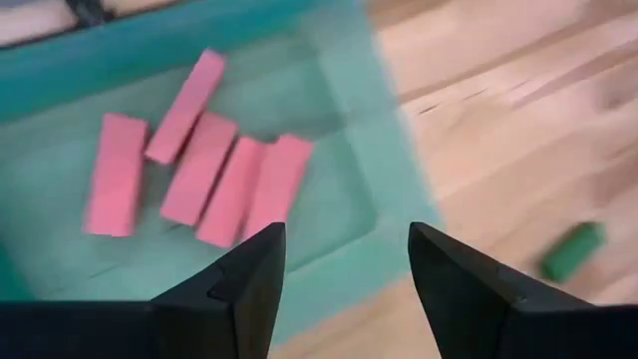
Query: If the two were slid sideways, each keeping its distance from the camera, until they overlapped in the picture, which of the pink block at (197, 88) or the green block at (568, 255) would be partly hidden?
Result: the green block
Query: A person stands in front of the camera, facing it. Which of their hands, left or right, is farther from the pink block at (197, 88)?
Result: left
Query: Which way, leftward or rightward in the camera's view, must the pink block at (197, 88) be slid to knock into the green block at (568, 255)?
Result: rightward
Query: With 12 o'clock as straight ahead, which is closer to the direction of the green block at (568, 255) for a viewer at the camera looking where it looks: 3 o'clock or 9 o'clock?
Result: 3 o'clock
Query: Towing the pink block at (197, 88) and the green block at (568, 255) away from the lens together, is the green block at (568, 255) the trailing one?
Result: no
